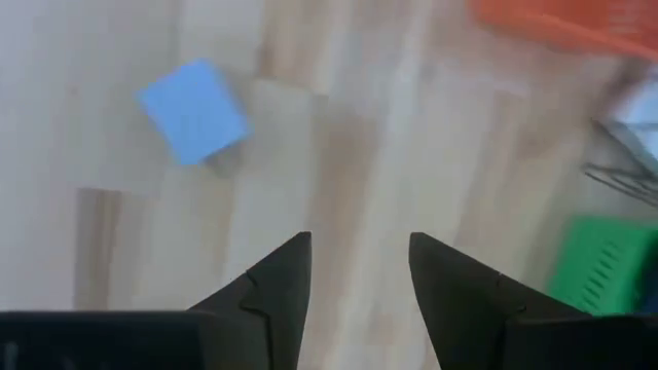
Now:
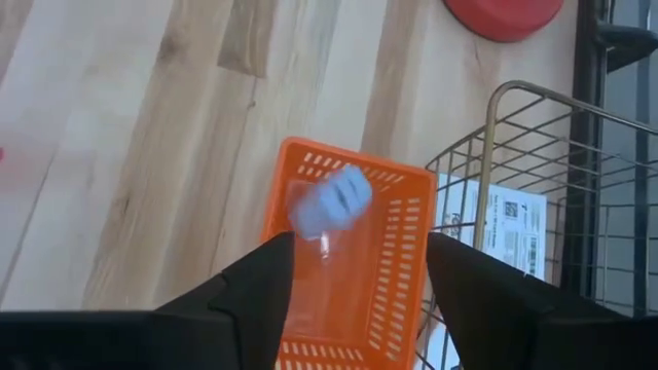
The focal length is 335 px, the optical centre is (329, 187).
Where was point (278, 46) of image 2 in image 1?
out of view
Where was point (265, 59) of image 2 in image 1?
out of view
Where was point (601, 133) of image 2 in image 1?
out of view
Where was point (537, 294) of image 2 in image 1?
on the gripper
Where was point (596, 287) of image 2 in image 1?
out of view
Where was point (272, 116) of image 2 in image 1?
out of view
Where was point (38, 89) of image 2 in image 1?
out of view
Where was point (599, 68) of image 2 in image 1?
out of view
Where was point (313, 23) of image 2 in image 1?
out of view
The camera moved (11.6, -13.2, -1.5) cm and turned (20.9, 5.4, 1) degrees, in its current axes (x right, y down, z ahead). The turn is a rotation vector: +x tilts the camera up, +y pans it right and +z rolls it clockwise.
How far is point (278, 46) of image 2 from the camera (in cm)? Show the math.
Same point in image 1: out of view, so can't triangulate
Depth by eye ≈ 28.2 cm
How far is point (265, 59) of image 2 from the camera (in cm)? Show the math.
Same point in image 1: out of view, so can't triangulate
Depth by eye ≈ 27.8 cm
